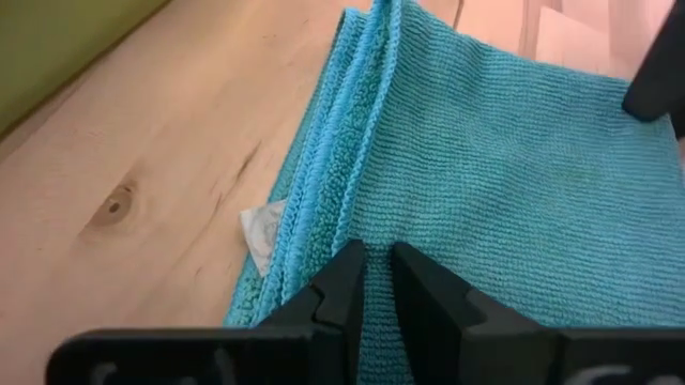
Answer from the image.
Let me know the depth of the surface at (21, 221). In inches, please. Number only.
3.4

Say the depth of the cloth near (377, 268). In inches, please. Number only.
3.9

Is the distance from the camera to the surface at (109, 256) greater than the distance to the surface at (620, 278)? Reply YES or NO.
NO.

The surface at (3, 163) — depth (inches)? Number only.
3.6

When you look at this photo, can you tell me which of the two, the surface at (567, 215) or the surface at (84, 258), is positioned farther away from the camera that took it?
surface at (567, 215)

